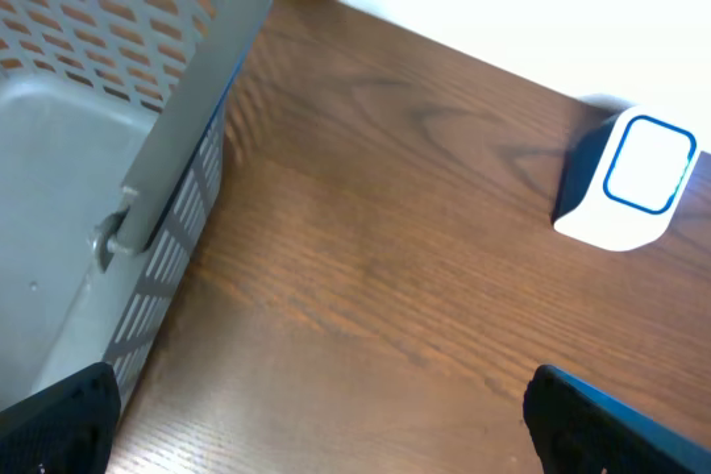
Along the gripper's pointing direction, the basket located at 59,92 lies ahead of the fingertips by 357 millimetres.
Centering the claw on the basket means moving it 251 millimetres left and 18 millimetres up.
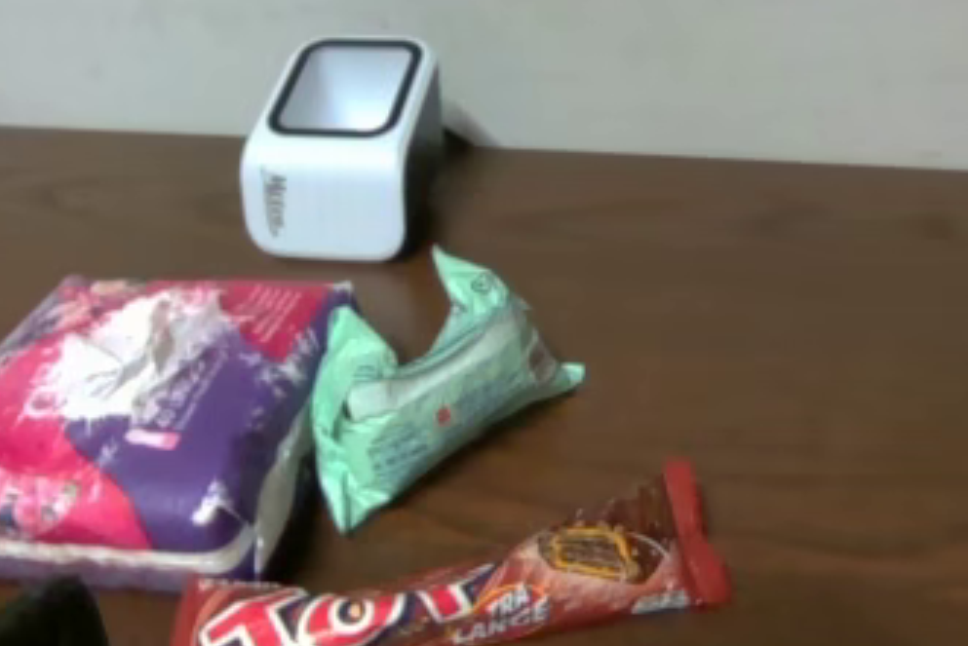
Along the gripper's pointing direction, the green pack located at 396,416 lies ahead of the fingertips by 208 millimetres.
